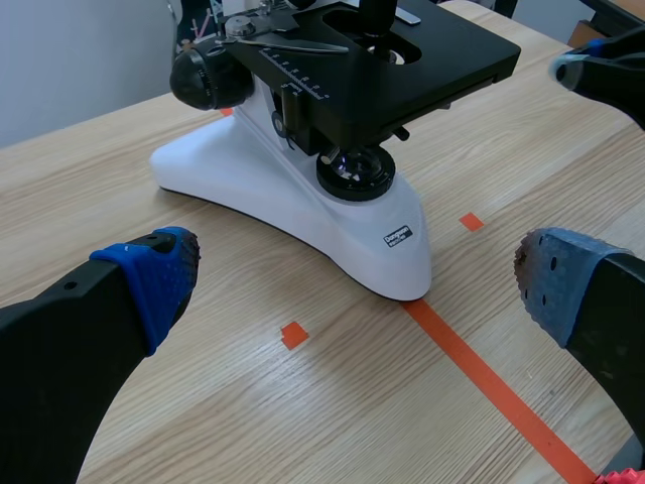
1. Quick one: the surface at column 464, row 197 or the surface at column 62, row 316, which is farther out from the camera?
the surface at column 464, row 197
2. What's the camera depth reading for the surface at column 402, row 380 in cm? Roughly is fine. Don't use digits.
thirty centimetres
3. Which is closer to the camera if you compare the surface at column 130, row 32 and the surface at column 522, row 56?
the surface at column 522, row 56
4. Would you say the surface at column 479, row 297 lies more than 10 centimetres from where the camera is? Yes or no?
yes
5. How far from the camera would you say the surface at column 83, row 206 is in cm? Roughly is fine. Don't use digits.
forty centimetres
6. Tell me the distance between the surface at column 130, row 32 and the surface at column 464, row 197. Report lengths in cm. Roughly is fine. Don't use digits.
one hundred twenty-three centimetres
